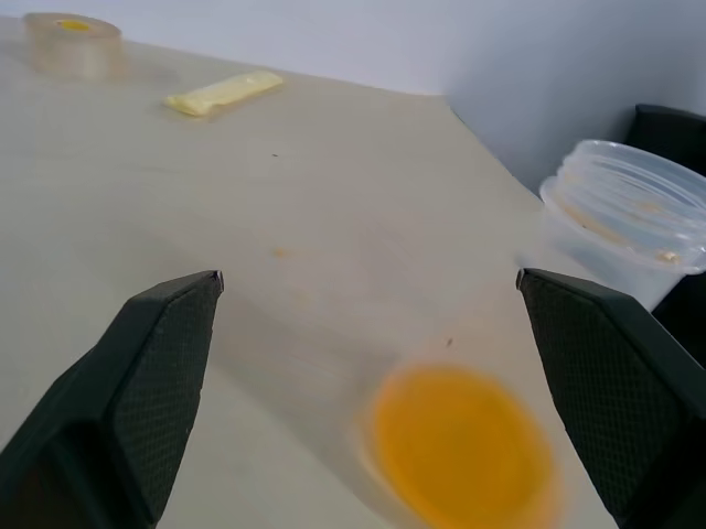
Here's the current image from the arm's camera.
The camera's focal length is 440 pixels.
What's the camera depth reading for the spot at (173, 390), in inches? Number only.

2.9

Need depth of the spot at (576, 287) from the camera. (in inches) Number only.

3.2

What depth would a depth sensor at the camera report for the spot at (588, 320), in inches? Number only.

3.0

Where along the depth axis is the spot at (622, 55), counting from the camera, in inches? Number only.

32.7

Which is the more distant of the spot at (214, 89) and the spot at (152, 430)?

spot at (214, 89)

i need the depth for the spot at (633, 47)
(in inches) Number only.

32.5

